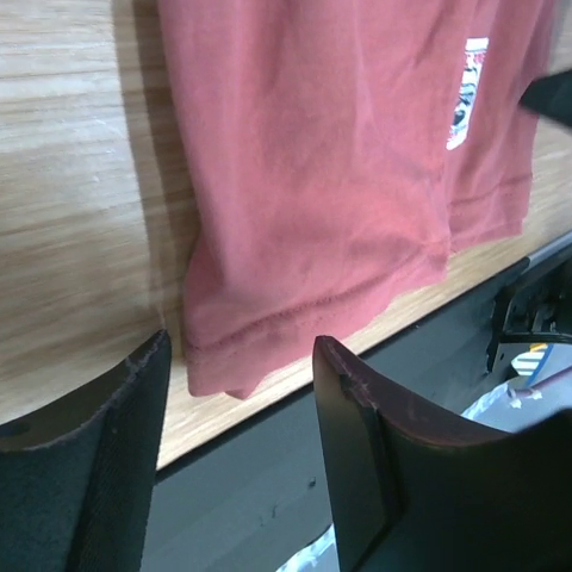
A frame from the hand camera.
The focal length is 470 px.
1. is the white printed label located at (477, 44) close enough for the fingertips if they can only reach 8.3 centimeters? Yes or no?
No.
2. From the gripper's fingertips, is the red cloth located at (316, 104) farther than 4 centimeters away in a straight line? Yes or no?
Yes.
